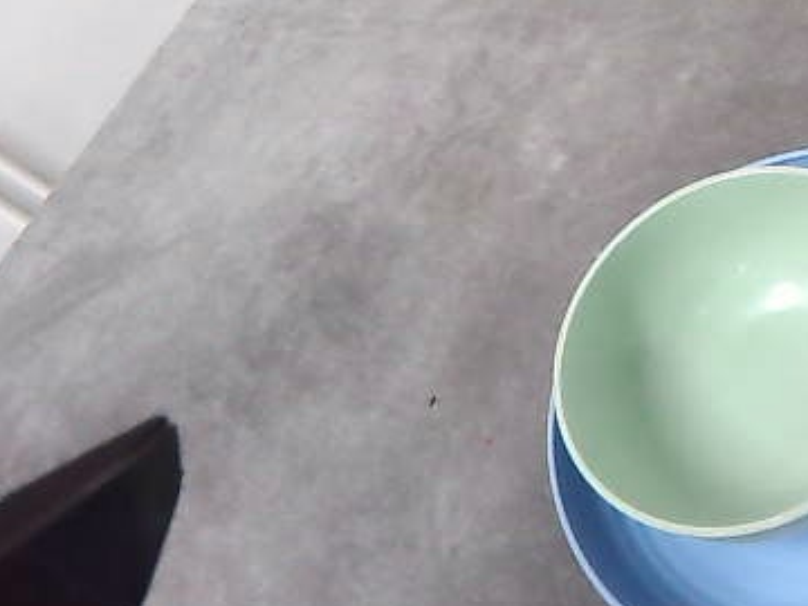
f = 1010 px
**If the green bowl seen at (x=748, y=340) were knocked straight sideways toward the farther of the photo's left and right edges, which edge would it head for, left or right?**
Left.

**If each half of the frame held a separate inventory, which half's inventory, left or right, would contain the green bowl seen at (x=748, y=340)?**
Right.

